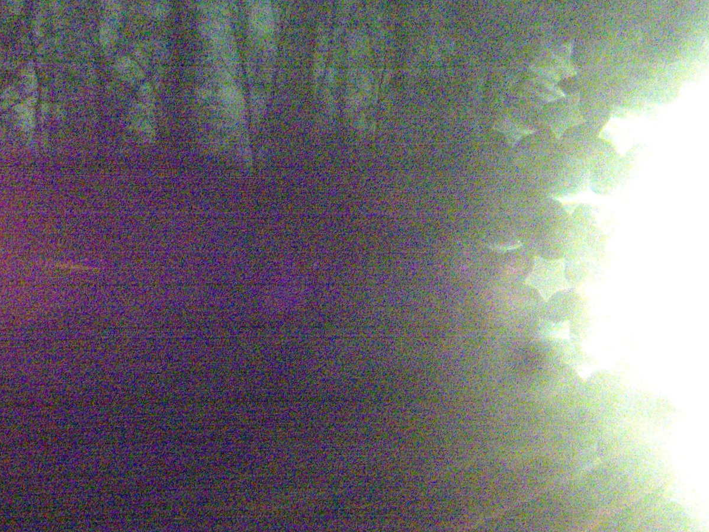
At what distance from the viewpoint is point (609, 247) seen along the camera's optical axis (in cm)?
1180

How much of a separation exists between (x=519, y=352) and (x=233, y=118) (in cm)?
554

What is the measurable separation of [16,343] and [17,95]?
2.59 m

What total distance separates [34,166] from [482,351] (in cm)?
661

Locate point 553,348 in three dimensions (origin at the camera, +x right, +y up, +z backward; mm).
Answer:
(3510, -1382, -10327)

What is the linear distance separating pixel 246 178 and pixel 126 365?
170 inches

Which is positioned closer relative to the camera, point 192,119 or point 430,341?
point 192,119

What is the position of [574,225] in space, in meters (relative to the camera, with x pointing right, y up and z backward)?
(4.58, 0.81, -12.15)

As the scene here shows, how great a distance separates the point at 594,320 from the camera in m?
11.2

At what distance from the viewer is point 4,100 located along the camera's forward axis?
5.98m

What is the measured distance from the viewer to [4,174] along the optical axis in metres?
6.91

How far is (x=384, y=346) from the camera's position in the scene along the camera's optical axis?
7.94 meters

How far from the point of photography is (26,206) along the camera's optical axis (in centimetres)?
711

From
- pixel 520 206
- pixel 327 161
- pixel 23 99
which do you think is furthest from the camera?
pixel 520 206

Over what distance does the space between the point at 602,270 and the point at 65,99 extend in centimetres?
986

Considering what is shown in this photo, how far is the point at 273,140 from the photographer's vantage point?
25.6 feet

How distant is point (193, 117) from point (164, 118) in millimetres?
406

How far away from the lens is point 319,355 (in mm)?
10578

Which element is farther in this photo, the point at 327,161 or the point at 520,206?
the point at 520,206

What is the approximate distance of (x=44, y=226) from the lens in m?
6.49

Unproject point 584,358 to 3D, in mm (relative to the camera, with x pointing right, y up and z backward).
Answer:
(3300, -1270, -8380)

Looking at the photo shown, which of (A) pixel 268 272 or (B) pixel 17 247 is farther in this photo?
(B) pixel 17 247

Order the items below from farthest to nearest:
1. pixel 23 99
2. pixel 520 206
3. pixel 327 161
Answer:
pixel 520 206
pixel 327 161
pixel 23 99
